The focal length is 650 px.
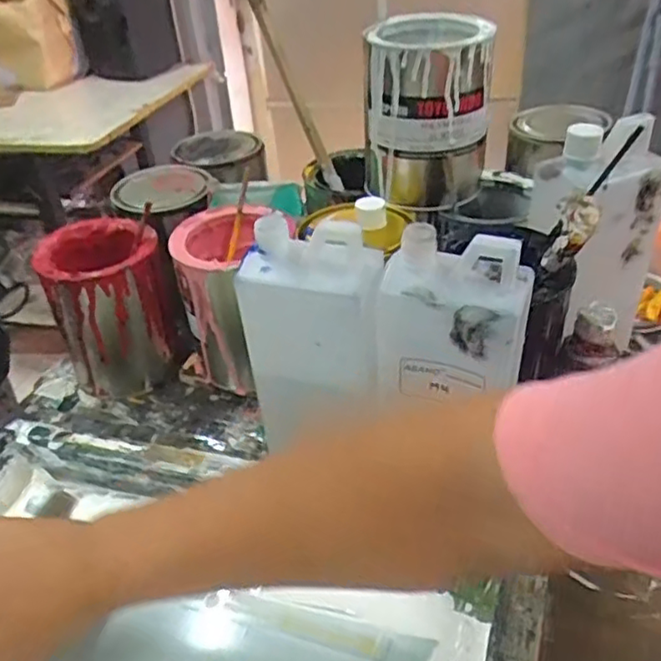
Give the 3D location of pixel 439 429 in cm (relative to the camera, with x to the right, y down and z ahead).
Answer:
(5.0, 4.6, 30.2)

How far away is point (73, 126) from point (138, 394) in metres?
1.091

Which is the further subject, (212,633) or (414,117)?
(414,117)

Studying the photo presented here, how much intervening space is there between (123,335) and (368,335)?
0.899 feet

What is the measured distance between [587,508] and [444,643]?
0.627 feet

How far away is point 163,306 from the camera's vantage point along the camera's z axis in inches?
24.57

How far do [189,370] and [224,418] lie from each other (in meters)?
0.066

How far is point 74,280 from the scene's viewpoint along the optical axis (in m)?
0.558

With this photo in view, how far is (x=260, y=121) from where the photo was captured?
2226 mm

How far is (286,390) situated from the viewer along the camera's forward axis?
1.630ft

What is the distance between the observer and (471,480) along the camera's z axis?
29.4 cm

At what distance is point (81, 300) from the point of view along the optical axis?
570 millimetres

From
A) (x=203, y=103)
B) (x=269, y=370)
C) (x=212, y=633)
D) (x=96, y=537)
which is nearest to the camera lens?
(x=96, y=537)

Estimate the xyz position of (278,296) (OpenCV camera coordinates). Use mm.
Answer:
(-36, -23, 446)

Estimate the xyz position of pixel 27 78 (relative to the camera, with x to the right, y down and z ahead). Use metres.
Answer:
(-0.821, -0.685, 1.771)

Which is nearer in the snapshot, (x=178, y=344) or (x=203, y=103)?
(x=178, y=344)

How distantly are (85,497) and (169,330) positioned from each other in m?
0.181

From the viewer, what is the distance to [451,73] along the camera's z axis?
0.508 meters

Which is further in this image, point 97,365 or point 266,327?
point 97,365

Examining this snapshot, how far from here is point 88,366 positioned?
2.060ft

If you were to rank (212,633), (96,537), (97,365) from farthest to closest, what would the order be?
(97,365) → (212,633) → (96,537)

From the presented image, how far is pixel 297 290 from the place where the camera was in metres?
0.436

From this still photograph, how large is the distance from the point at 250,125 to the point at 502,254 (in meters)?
1.941
